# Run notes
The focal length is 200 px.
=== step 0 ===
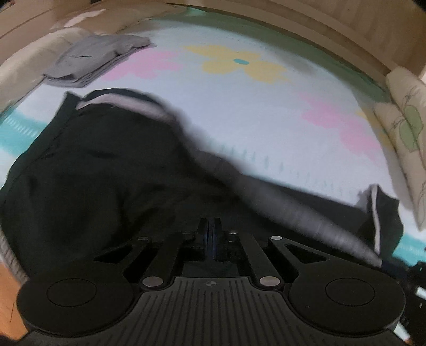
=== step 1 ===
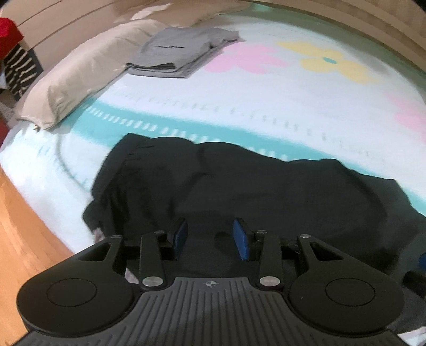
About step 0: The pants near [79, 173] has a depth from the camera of 21.7 centimeters.
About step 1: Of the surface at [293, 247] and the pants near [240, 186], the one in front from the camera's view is the surface at [293, 247].
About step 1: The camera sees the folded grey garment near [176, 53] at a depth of 38.5 centimeters.
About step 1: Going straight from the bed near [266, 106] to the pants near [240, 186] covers 18.3 centimeters.
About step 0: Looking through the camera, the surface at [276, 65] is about 54.3 centimeters away.
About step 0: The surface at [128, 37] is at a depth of 44.2 centimeters.
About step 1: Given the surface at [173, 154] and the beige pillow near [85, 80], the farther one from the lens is the beige pillow near [85, 80].
